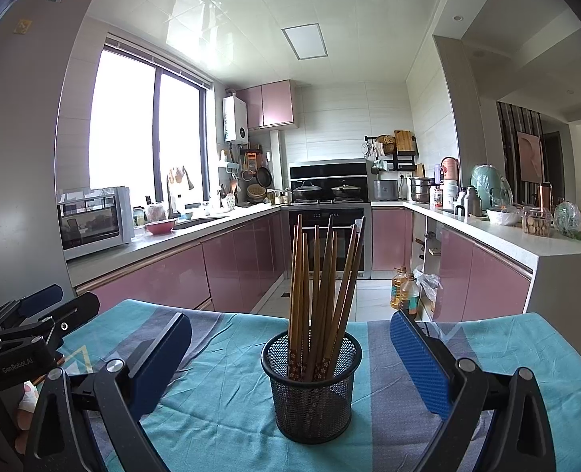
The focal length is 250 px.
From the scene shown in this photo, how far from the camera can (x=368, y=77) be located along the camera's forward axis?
2.361 metres

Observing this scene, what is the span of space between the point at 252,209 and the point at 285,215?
41.8cm

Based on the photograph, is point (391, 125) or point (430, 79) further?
point (391, 125)

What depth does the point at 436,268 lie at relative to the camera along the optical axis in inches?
58.66

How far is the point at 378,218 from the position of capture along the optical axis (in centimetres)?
225.7

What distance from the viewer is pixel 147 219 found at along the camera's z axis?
1442 mm

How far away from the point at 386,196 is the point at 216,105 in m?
2.013

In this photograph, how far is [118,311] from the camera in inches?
17.71

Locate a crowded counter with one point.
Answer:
[501,234]

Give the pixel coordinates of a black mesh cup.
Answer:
(311, 390)

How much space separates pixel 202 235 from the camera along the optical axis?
3.959 ft

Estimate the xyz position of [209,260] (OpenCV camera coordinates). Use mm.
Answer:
(-435, 129, 1269)

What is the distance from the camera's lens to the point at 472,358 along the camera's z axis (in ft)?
0.798

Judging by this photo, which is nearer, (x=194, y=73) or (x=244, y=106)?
(x=194, y=73)

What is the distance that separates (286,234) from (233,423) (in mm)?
2330

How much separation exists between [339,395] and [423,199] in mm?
2071

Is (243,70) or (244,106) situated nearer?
(243,70)

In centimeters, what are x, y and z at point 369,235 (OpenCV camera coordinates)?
(77.6, -0.8, 232.2)

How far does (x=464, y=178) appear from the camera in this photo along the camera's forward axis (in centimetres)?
140.5
